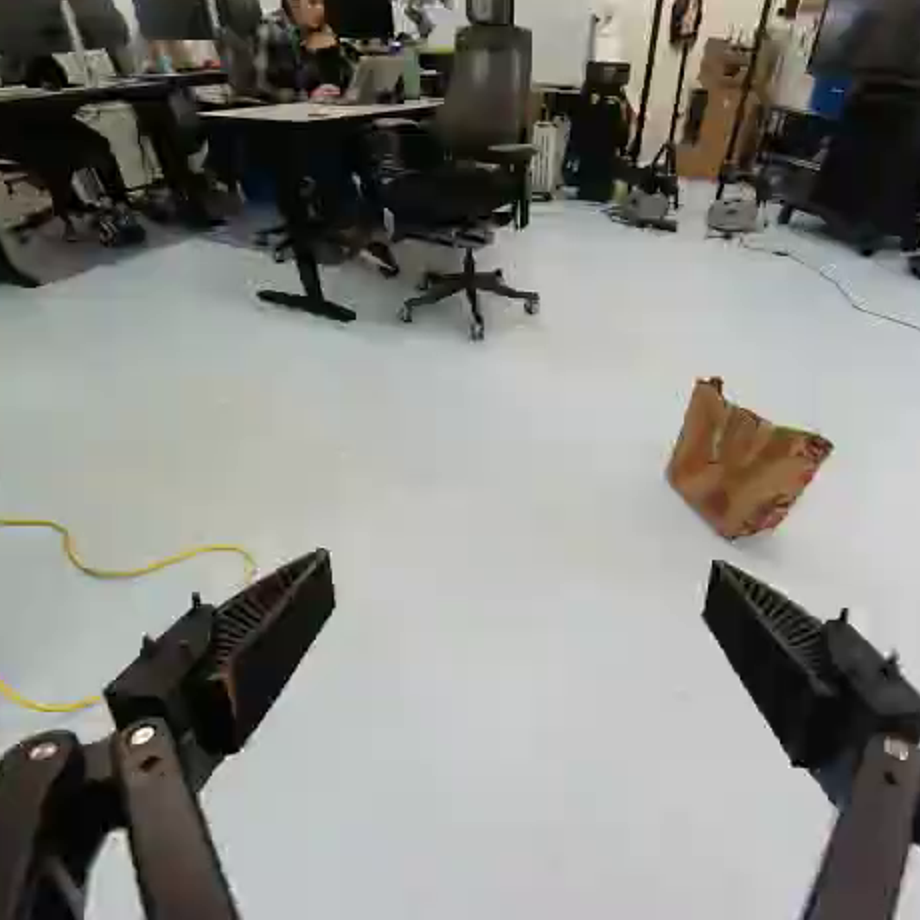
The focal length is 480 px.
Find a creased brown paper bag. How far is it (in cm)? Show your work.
Pixel: (741, 469)
Endpoints: (680, 434), (795, 499)
Apparent span = √((795 - 680)² + (499 - 434)²) = 132 px
Actual span ≈ 33.8 cm
Depth = focal length · actual span / apparent span = 480 · 33.8 / 132 = 122.9 cm
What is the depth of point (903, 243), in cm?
333.6
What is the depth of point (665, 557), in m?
1.254
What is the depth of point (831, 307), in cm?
252.9
